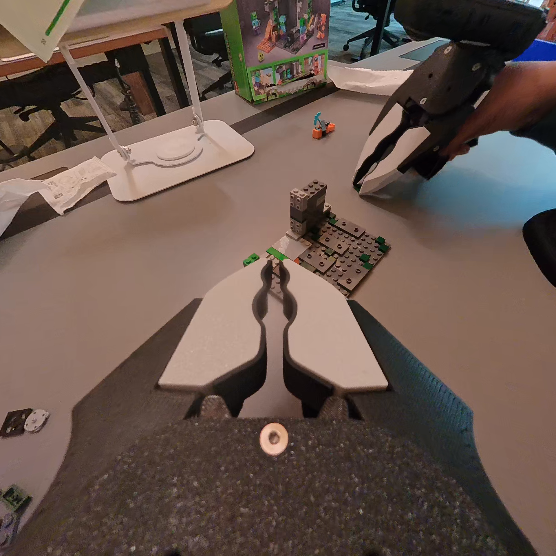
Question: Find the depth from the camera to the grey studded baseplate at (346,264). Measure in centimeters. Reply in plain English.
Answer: I'd estimate 24.2 cm.

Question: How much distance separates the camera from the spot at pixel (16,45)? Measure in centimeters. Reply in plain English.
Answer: 21.5 cm, roughly.

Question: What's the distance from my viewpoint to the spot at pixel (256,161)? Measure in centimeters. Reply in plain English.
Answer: 36.9 cm or so.

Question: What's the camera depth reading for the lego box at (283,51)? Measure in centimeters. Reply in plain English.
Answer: Somewhere near 45.4 cm.

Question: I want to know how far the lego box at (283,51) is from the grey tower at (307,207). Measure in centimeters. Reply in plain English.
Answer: approx 42.9 cm

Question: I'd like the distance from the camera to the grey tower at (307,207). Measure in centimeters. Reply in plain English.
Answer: Roughly 23.7 cm from the viewpoint.

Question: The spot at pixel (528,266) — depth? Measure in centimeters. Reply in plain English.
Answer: Estimated at 23.2 cm.

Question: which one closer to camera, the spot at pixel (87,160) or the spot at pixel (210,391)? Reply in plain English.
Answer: The nearer one is the spot at pixel (210,391).

